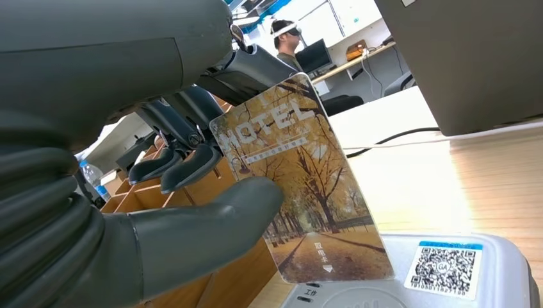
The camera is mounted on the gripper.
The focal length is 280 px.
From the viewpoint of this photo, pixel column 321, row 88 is 3.20m away.
